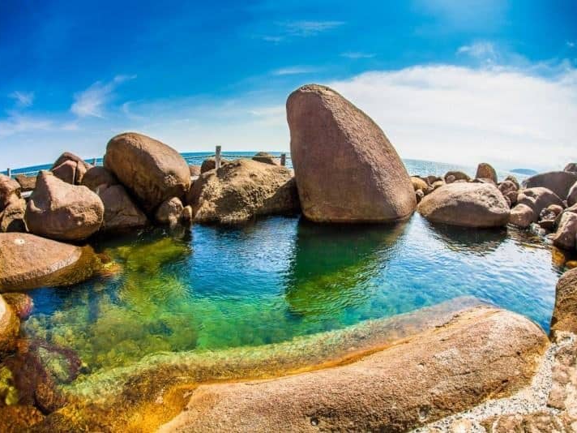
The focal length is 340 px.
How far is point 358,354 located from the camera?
18.2ft

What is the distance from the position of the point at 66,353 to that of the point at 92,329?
721mm

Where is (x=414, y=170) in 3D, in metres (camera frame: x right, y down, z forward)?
(11.08, -4.02, 30.10)

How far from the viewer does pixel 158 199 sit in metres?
13.3

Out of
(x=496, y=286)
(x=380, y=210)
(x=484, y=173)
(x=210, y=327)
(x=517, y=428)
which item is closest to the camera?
(x=517, y=428)

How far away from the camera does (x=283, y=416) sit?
381cm

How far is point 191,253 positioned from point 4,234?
175 inches

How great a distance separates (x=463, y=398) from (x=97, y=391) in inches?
188

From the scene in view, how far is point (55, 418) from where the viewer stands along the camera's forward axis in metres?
4.39

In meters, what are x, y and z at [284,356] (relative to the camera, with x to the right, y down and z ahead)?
(-0.07, 2.27, 5.60)

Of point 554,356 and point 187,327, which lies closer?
point 554,356

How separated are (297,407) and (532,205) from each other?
1462 cm

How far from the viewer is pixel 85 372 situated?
5238 millimetres

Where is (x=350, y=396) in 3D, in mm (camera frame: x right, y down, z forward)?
(711, 2050, 3925)

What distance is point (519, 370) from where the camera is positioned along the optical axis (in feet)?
13.8

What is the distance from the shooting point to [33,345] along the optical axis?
19.2 feet

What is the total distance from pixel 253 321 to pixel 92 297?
3700 millimetres

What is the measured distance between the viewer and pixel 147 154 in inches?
489

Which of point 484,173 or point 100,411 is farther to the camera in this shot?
point 484,173

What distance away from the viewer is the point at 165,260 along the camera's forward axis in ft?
32.0

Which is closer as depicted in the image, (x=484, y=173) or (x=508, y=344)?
(x=508, y=344)

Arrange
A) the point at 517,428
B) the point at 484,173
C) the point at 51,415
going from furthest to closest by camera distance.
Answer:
1. the point at 484,173
2. the point at 51,415
3. the point at 517,428

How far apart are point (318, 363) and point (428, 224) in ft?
31.8
